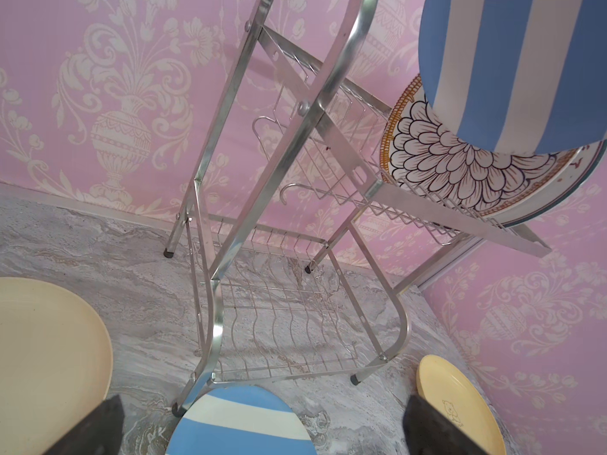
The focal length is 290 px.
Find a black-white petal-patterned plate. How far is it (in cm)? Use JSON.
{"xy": [485, 181], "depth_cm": 32.1}
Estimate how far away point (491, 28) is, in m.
0.24
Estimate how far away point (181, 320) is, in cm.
42.1
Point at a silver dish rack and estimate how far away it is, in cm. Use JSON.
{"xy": [268, 311], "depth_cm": 51.5}
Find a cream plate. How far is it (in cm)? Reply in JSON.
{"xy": [448, 390], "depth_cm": 61.3}
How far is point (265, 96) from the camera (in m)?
0.43
